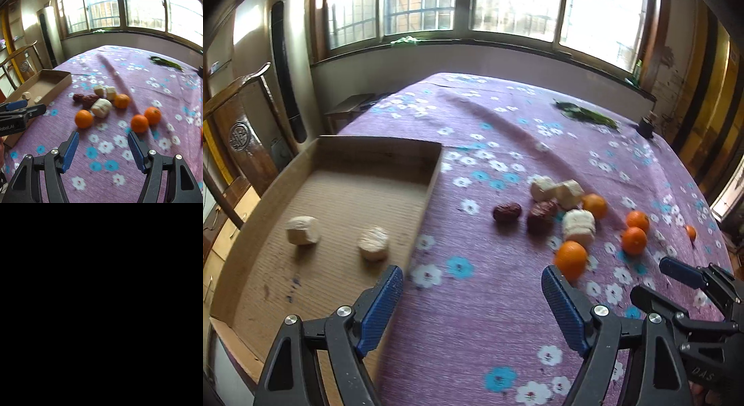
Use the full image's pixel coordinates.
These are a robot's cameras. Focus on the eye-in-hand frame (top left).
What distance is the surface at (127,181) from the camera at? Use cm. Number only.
10.4
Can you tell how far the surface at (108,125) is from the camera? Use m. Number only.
0.186
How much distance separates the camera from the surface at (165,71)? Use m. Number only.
0.328
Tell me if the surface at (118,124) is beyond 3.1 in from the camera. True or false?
true
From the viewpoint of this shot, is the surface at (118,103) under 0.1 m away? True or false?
false
